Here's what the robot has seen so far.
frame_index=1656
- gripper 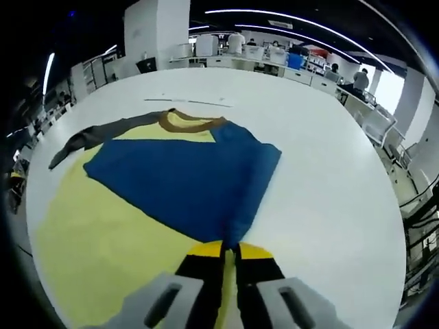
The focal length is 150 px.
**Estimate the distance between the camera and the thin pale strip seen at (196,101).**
approximately 32.4 centimeters

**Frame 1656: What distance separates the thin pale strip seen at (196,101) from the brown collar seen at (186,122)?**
approximately 11.6 centimeters

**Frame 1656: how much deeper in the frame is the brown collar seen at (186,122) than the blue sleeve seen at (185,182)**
approximately 8.8 centimeters

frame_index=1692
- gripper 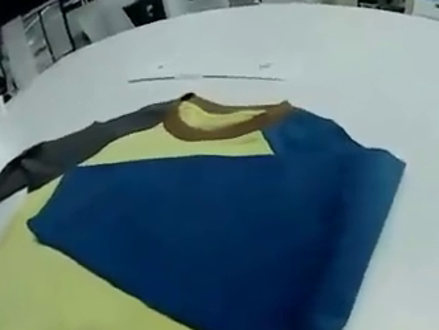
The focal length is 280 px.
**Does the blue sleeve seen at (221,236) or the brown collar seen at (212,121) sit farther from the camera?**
the brown collar

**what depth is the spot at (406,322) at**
approximately 9.4 centimeters

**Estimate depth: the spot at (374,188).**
approximately 14.9 centimeters

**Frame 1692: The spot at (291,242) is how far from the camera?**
approximately 14.4 centimeters

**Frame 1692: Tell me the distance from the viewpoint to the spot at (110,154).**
approximately 28.0 centimeters

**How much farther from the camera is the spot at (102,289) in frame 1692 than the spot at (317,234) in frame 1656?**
3.5 centimeters

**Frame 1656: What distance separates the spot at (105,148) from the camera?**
approximately 19.8 centimeters

